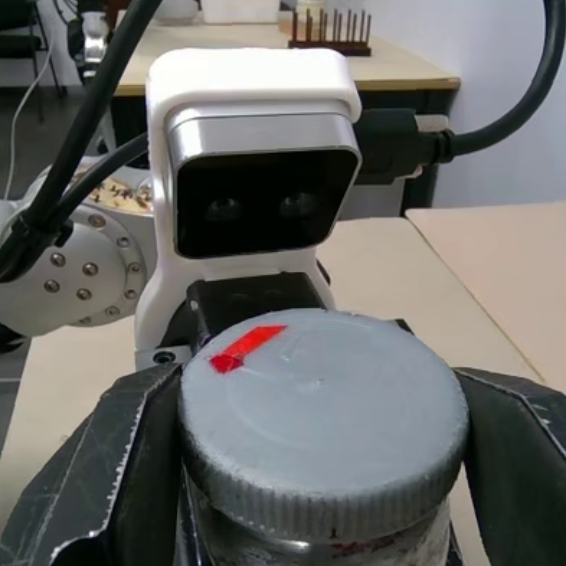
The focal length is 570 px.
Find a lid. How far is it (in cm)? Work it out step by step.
Pixel: (324, 418)
Opposite edges: (183, 425), (467, 425)
Size in the image = 467 − 183 = 284 px
Physical size ≈ 4.4 cm
Distance = focal length × physical size ÷ size in the image = 570 × 4.4 ÷ 284 = 8.8 cm
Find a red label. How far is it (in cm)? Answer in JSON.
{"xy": [228, 360], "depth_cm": 10.1}
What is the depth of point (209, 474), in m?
0.083
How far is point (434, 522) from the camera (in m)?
0.090
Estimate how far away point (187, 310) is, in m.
0.162
